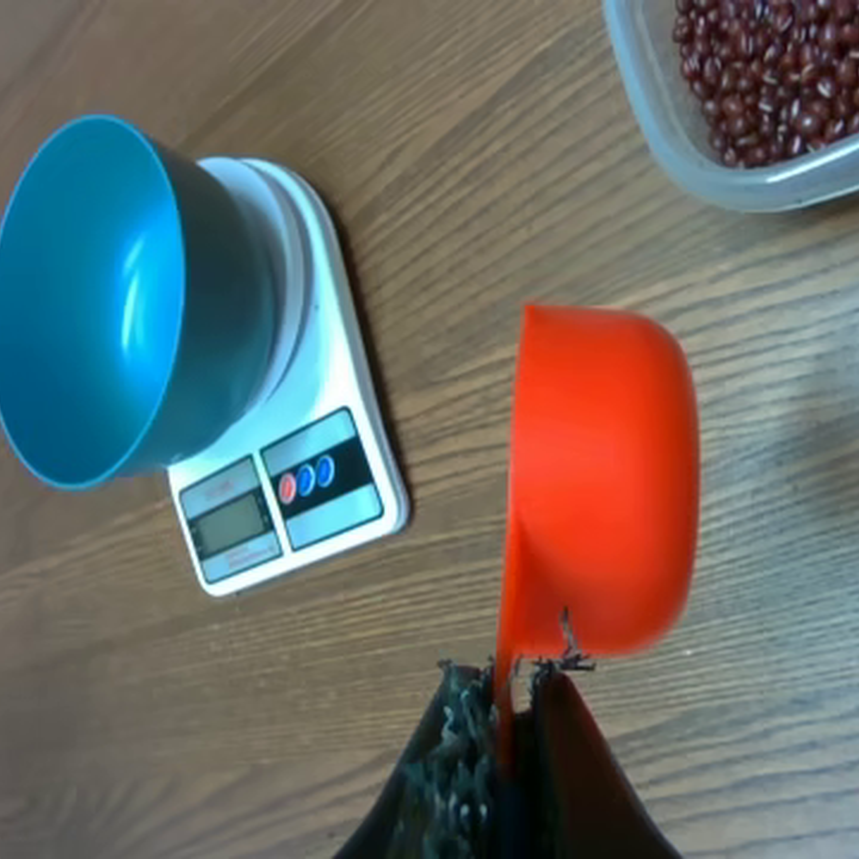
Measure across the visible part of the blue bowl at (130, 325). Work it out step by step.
Actual span ≈ 15.2 cm
Edges: (131, 125), (131, 473)
Span in pixels = 473 - 125 = 348 px
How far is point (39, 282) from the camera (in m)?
0.401
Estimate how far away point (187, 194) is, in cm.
31.8
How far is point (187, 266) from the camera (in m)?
0.310
